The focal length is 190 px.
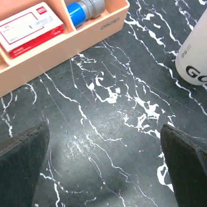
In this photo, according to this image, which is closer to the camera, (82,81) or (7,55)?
(7,55)

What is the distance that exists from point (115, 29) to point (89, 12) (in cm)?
4.2

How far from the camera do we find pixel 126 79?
0.247 metres

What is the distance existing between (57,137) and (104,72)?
0.334ft

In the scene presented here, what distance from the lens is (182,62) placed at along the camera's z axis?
0.243 m

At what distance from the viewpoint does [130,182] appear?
204 millimetres

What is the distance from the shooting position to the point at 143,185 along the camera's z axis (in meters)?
0.204

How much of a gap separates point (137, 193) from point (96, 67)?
0.159 metres

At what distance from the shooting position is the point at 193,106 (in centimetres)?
24.6

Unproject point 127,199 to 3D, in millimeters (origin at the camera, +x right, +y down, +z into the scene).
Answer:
(26, 103, 198)

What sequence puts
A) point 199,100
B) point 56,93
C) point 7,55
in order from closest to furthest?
point 7,55 < point 56,93 < point 199,100

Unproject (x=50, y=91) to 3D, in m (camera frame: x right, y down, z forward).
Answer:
(-0.064, -0.015, 0.228)

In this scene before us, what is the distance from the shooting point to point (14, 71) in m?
0.197

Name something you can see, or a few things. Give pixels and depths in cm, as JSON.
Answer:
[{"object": "takeout coffee", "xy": [204, 51], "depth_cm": 20.0}]

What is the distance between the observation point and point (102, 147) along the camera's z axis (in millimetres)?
213

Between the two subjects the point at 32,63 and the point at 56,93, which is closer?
the point at 32,63

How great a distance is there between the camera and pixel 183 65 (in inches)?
9.48

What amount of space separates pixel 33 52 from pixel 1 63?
3.8 cm
